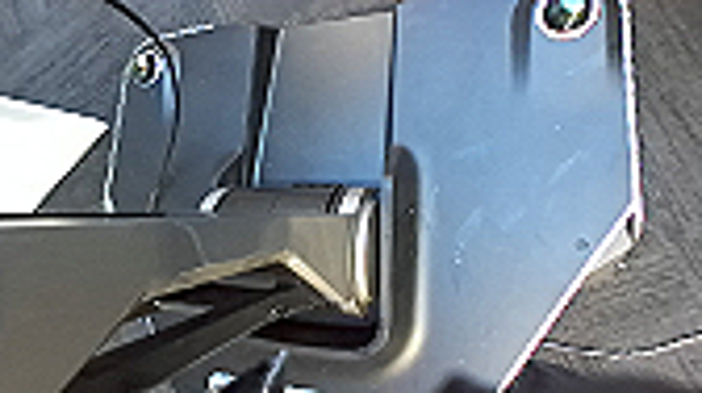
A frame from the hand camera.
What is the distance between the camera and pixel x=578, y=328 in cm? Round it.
Approx. 59 centimetres.
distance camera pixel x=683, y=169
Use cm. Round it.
Approx. 56 centimetres.
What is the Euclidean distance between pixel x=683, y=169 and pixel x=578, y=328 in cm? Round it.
Approx. 30 centimetres.
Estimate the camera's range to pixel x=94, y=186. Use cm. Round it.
Approx. 92 centimetres.
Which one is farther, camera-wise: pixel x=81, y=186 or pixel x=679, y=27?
Pixel x=81, y=186.
